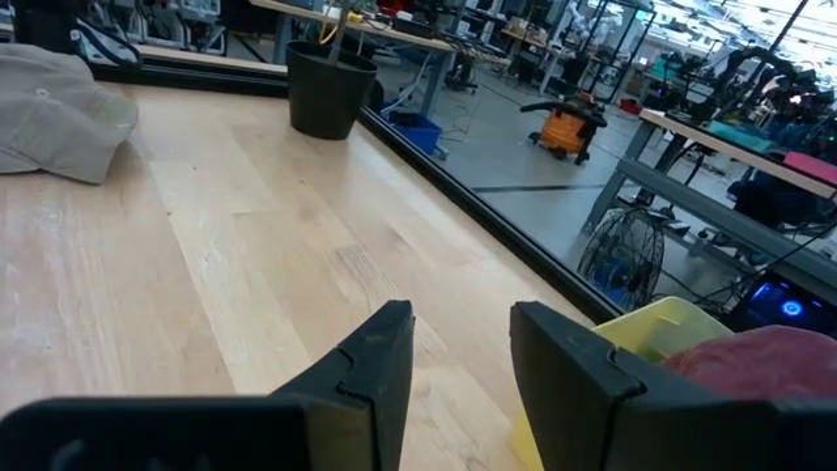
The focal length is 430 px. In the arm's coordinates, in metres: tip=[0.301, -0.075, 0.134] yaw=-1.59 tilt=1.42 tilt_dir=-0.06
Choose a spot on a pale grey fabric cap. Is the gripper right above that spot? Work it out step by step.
Pale grey fabric cap: at (68, 119)
Going straight down, the gripper lands: below the image
Offset right in the image ≈ -0.274 m
Offset up in the image ≈ 0.241 m
Image right, in the arm's axes = (cos(yaw), sin(yaw)) = (cos(-1.59), sin(-1.59)) = (-0.019, -1.000)
Image up, in the arm's axes = (-sin(yaw), cos(yaw)) = (1.000, -0.019)
Move = offset right × image right + offset up × image up = -0.274 × (-0.019, -1.000) + 0.241 × (1.000, -0.019) = (0.246, 0.269) m
Goal = tip + move = (0.301, -0.075) + (0.246, 0.269) = (0.547, 0.194) m
Distance to move = √(0.246² + 0.269²) = 0.365 m
Lined up (within 0.02 m)? 0.365 ≥ 0.02, so no
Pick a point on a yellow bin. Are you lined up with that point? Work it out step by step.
Yellow bin: at (670, 326)
Going straight down, the gripper lands: below the image
Offset right in the image ≈ 0.214 m
Offset up in the image ≈ 0.164 m
Image right, in the arm's axes = (cos(yaw), sin(yaw)) = (cos(-1.59), sin(-1.59)) = (-0.019, -1.000)
Image up, in the arm's axes = (-sin(yaw), cos(yaw)) = (1.000, -0.019)
Move = offset right × image right + offset up × image up = 0.214 × (-0.019, -1.000) + 0.164 × (1.000, -0.019) = (0.160, -0.217) m
Goal = tip + move = (0.301, -0.075) + (0.160, -0.217) = (0.461, -0.292) m
Distance to move = √(0.160² + (-0.217)²) = 0.270 m
Lined up (within 0.02 m)? 0.270 ≥ 0.02, so no
